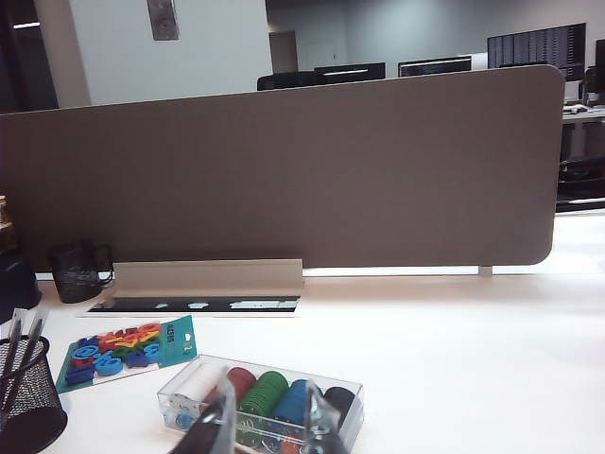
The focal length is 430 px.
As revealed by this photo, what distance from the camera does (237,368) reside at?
0.489m

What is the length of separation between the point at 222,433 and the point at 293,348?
52.1 centimetres

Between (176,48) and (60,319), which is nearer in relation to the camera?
(60,319)

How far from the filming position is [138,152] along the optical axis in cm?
77.3

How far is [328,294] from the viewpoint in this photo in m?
0.739

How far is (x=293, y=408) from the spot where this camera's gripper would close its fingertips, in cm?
35.6

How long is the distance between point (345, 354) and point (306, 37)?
470.0 cm

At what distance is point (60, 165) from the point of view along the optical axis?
803 millimetres

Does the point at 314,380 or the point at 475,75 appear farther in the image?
the point at 475,75

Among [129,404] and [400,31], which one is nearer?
[129,404]

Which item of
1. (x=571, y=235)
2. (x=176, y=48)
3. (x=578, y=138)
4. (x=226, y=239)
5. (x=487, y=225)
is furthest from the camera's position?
(x=578, y=138)

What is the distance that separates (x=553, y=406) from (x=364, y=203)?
15.90 inches

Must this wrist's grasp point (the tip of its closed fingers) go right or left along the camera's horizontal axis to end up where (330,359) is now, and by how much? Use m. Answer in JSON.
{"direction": "right", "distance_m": 0.038}

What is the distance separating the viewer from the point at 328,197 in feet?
2.457

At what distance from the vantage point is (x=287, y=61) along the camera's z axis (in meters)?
4.863

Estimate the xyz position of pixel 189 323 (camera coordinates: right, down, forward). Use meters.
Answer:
(-0.187, 0.155, 0.678)

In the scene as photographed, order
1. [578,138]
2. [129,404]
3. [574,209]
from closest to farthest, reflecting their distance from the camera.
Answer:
[129,404] < [574,209] < [578,138]

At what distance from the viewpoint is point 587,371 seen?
49.5 cm

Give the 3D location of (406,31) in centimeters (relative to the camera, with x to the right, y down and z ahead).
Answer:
(101.6, -201.0, 447.9)

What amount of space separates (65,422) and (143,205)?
0.416 m

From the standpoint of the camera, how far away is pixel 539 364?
513 millimetres

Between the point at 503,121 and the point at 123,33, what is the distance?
192.8cm

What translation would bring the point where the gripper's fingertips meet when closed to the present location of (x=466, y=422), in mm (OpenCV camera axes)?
(169, 162, 341)

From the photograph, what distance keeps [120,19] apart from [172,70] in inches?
12.21

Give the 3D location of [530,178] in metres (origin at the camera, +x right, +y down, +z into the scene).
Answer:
(0.356, -0.076, 0.690)

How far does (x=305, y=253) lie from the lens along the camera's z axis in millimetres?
791

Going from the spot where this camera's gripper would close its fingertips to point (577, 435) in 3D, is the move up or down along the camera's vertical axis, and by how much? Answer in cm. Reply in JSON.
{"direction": "down", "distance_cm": 16.2}
